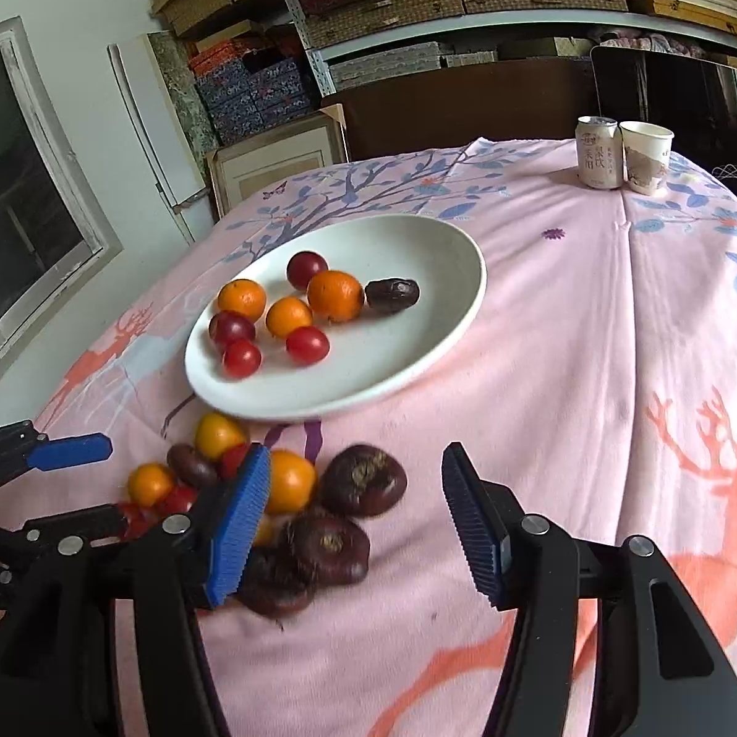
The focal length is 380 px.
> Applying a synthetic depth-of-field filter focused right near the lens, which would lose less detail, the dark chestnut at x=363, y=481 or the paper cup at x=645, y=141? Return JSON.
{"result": "the dark chestnut"}
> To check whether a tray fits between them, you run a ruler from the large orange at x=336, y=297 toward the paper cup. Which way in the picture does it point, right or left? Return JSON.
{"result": "right"}
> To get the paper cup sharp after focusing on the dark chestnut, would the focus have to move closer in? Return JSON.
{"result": "no"}
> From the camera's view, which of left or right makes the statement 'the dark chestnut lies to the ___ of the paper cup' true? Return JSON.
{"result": "left"}
